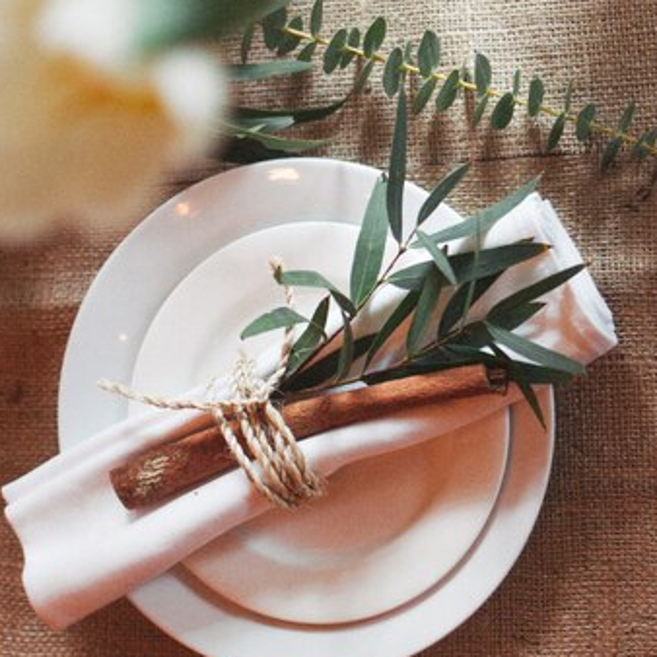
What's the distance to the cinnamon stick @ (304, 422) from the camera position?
about 0.904 metres
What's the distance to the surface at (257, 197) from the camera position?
about 0.950 metres
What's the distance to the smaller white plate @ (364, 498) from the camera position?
about 0.923 metres
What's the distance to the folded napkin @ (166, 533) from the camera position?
about 0.907 metres
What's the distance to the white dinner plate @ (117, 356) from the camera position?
about 0.955 metres
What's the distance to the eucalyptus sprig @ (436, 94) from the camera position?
about 0.987 metres
